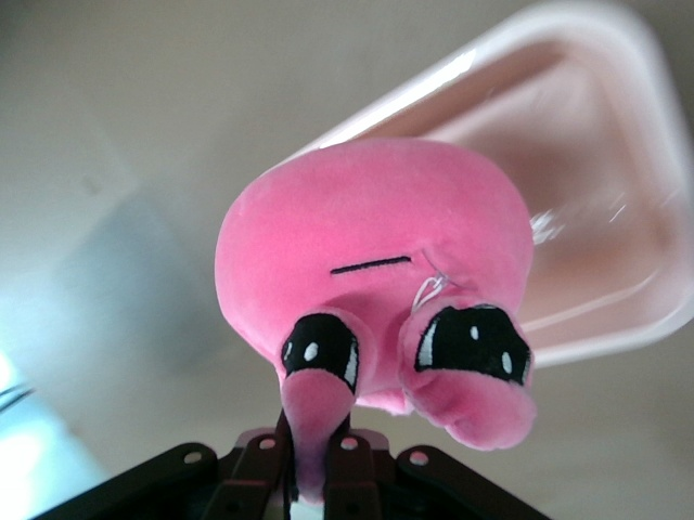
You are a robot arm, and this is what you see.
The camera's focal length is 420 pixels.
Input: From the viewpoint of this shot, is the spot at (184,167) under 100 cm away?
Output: yes
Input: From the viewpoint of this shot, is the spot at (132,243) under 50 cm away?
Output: no
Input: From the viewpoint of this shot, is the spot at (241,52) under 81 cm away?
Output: yes
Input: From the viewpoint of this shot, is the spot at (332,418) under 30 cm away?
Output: yes
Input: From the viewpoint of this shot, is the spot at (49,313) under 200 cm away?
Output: yes
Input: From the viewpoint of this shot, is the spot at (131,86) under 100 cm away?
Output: yes
